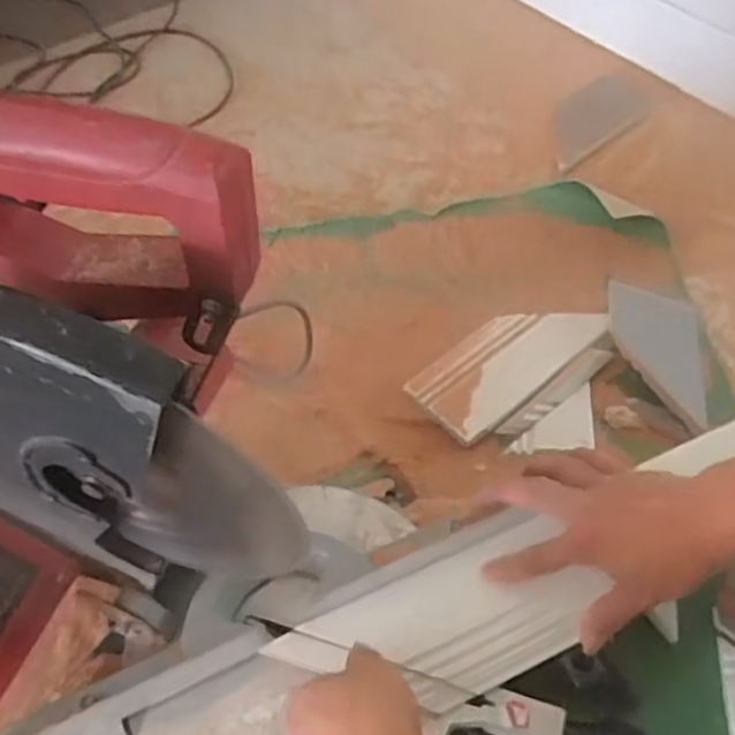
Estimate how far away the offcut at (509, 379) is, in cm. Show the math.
Edges: (448, 431), (605, 313)
Real size ≈ 20.8 cm
Apparent size = √((605 - 448)² + (431 - 313)²) = 196 px
Focal length ≈ 770 px
Depth = focal length × real size / apparent size = 770 × 20.8 / 196 = 81.7 cm
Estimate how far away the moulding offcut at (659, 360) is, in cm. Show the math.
Edges: (610, 280), (704, 432)
Real size ≈ 18.8 cm
Apparent size = √((704 - 610)² + (432 - 280)²) = 179 px
Depth = focal length × real size / apparent size = 770 × 18.8 / 179 = 80.9 cm
